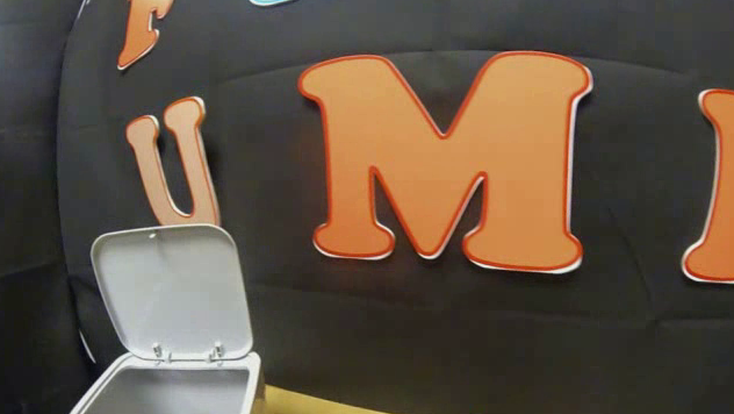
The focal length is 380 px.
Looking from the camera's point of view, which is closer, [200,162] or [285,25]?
[285,25]

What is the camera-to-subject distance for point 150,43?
1.887 feet

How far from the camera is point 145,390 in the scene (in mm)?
401

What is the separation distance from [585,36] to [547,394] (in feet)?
1.870

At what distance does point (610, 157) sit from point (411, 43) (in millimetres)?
280

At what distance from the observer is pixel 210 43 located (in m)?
0.535

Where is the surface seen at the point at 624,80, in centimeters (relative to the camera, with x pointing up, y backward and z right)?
(18.9, -35.1, 30.0)

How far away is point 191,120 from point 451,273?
18.79 inches

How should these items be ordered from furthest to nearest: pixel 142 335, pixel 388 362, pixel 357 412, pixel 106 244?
pixel 357 412 → pixel 388 362 → pixel 142 335 → pixel 106 244

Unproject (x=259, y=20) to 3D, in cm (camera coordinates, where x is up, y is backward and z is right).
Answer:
(33.4, -50.0, -15.7)

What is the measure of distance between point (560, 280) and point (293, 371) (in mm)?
496

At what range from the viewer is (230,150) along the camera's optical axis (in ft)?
1.817

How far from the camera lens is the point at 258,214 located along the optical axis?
558mm

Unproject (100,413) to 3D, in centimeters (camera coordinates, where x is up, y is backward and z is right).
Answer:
(-24.3, -28.4, -30.4)

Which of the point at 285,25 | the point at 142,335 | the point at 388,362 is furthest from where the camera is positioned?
the point at 388,362

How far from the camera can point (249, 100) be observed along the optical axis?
1.727ft

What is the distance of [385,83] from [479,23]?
5.88 inches

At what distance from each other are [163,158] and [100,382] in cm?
43.8

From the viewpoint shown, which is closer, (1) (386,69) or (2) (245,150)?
(1) (386,69)

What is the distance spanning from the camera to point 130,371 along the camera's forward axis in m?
0.382

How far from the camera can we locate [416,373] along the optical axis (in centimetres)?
53.5

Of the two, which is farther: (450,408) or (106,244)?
(450,408)

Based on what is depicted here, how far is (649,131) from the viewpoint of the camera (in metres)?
0.349
